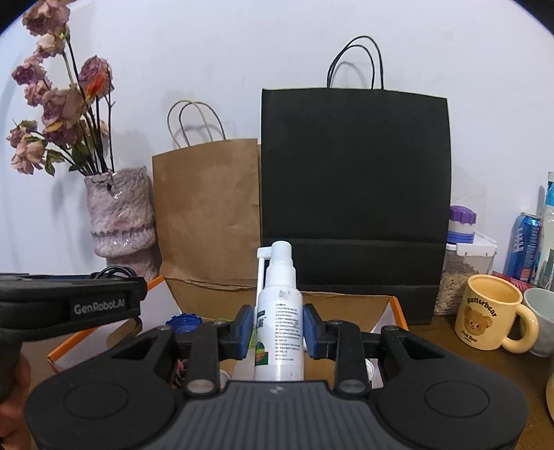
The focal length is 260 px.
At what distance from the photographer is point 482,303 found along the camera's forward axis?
0.814 feet

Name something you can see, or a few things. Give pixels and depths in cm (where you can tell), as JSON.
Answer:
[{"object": "blue can", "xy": [524, 245]}, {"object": "seed jar", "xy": [464, 273], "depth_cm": 31.2}, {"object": "black paper bag", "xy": [353, 193], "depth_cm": 30.5}, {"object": "white spray bottle", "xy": [280, 307], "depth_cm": 13.4}, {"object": "yellow bear mug", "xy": [488, 318], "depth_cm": 24.0}, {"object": "white cup", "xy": [540, 311]}]

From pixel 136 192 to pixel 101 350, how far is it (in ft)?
0.88

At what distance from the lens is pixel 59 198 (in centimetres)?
51.9

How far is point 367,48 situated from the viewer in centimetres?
31.9

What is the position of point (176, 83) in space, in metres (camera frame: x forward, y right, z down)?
(0.388, -0.195, -0.319)

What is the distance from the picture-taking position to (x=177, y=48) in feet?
1.18

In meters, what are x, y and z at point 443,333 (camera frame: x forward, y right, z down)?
(0.305, 0.242, 0.121)

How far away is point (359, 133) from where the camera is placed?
0.925 feet

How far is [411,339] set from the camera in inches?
3.08

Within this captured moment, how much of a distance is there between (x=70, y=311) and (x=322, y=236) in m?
0.29

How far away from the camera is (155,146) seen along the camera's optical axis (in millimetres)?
436

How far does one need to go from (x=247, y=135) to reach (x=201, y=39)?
0.23m

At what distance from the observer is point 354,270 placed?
33.2 cm

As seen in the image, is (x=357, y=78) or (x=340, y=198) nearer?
(x=340, y=198)

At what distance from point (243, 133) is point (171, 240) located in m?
0.22

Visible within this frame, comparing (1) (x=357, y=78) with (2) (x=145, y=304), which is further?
(1) (x=357, y=78)

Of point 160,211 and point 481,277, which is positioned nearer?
point 481,277
